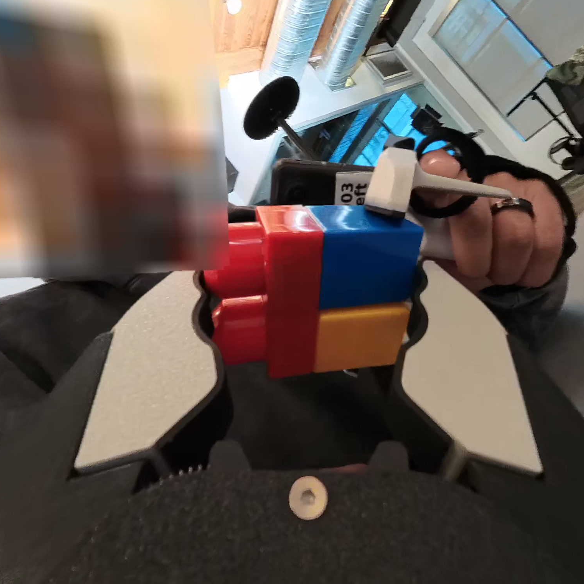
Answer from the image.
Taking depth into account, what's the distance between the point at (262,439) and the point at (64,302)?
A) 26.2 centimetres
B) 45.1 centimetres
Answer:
A)
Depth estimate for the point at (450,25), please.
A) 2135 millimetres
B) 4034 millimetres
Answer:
B)
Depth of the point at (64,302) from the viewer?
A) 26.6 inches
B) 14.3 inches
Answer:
B)
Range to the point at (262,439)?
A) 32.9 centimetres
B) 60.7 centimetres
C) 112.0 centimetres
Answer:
A)
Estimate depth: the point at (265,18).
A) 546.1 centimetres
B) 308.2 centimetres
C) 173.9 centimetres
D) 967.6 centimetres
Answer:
B)
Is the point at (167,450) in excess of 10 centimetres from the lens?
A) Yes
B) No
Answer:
B)
